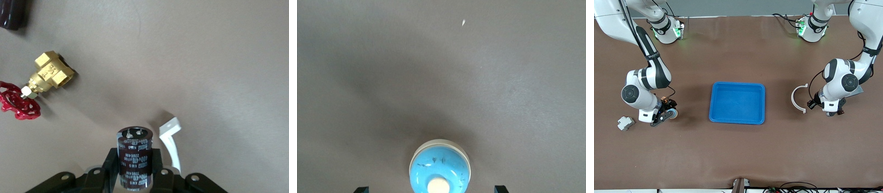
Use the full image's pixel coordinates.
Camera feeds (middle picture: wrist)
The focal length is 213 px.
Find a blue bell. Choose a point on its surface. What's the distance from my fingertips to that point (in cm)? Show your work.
Where the fingertips would meet: pixel (431, 190), depth ≈ 16.4 cm
Blue bell: pixel (439, 172), depth ≈ 19.1 cm
Ahead = object depth − fingertip depth = 19.1 − 16.4 = 2.7 cm
Right of the fingertips ≈ 0.5 cm
Down from the fingertips ≈ -0.6 cm
Distance = √(ahead² + right² + down²) = √(2.7² + 0.5² + (-0.6)²) = 2.8 cm
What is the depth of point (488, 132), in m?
0.22
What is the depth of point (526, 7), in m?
0.20
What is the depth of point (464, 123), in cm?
22.2
